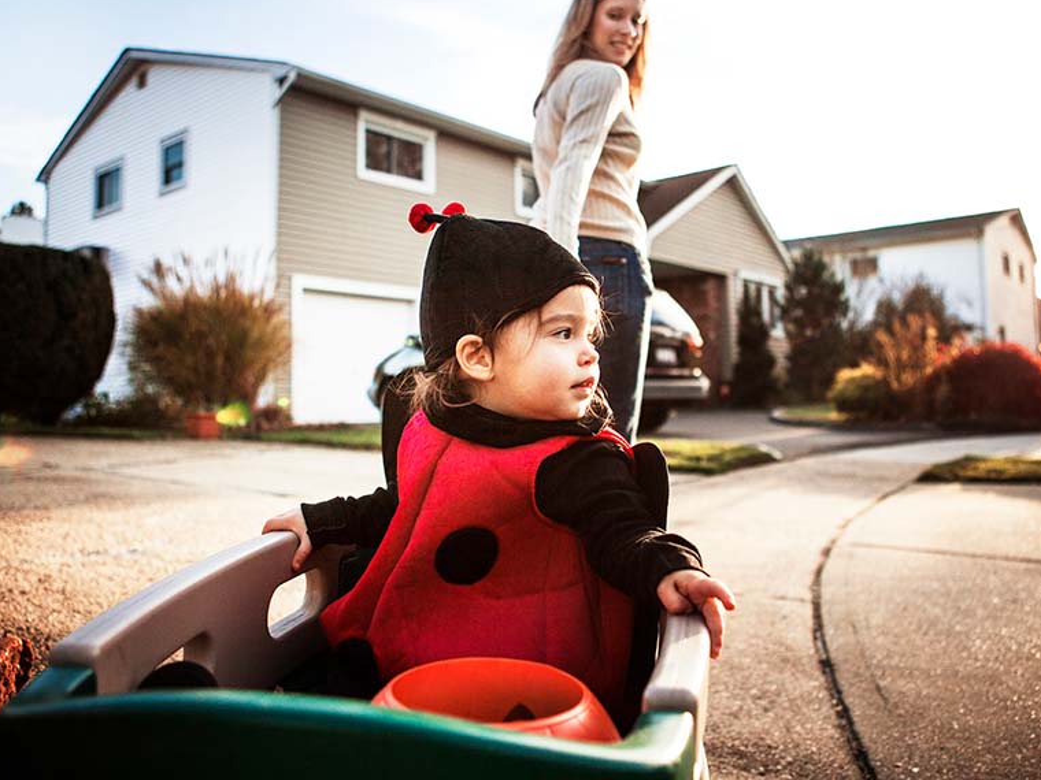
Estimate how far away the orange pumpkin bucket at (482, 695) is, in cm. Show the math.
Edge pixels: (379, 692), (621, 737)
Actual size ≈ 34.4 cm
Size in pixels = √((621 - 379)² + (737 - 692)²) = 246 px
Focal length ≈ 800 px
Depth = focal length × actual size / size in pixels = 800 × 34.4 / 246 = 111.9 cm
